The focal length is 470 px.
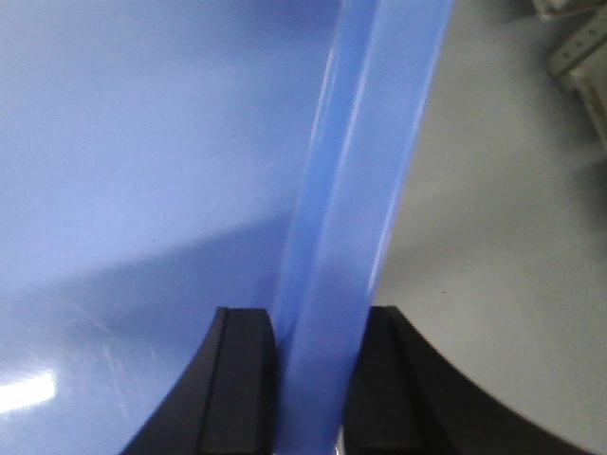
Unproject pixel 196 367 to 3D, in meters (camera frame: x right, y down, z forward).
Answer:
(-0.020, 0.029, 0.088)

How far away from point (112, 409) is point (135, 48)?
5.28 inches

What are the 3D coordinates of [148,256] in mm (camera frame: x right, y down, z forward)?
(-57, 17, 174)

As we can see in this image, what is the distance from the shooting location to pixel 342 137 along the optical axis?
113mm

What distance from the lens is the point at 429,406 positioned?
71mm

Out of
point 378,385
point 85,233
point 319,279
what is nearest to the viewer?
point 378,385

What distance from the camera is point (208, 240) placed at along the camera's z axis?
0.586 ft

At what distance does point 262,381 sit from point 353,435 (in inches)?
0.74

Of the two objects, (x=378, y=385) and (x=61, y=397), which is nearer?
(x=378, y=385)

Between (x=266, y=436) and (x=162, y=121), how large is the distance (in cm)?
13.1

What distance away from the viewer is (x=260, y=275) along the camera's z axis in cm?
17.9

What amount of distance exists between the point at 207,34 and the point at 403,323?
0.139 meters

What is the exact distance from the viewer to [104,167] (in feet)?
0.577

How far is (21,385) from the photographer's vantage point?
164 mm

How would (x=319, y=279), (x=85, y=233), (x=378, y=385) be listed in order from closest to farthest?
(x=378, y=385) → (x=319, y=279) → (x=85, y=233)

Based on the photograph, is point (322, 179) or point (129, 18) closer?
point (322, 179)

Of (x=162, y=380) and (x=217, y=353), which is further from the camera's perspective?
(x=162, y=380)

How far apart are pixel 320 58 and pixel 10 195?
12.7 cm

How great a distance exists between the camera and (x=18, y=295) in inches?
6.58

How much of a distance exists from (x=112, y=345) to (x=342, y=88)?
123 mm

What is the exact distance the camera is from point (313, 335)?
3.88 inches

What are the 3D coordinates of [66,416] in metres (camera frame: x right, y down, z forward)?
(-0.083, 0.073, 0.166)

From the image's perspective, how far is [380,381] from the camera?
0.274ft
